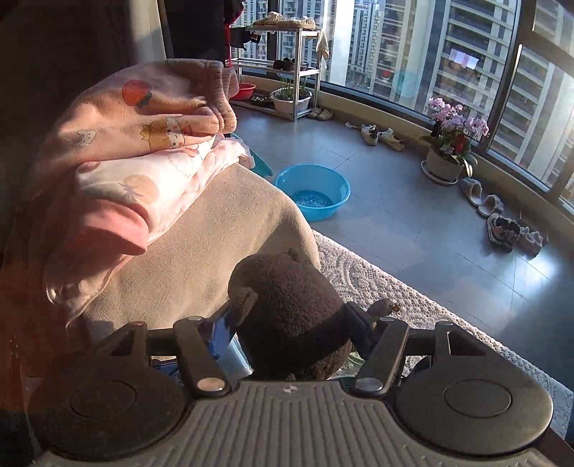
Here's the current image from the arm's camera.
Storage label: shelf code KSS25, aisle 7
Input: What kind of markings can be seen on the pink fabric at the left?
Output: It has small cartoon-like printed pictures on it.
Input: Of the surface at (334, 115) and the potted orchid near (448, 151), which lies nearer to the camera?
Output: the potted orchid near (448, 151)
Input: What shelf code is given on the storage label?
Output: Shelf code KSS25
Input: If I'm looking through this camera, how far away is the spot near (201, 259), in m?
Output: 0.24 meters
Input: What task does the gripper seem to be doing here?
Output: It seems to be picking up or holding a dark brown, rounded object near a beige surface.
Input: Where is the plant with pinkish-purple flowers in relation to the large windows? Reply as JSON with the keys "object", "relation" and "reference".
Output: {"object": "plant with pinkish-purple flowers", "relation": "next to", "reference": "large windows"}
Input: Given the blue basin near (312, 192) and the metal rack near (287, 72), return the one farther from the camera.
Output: the metal rack
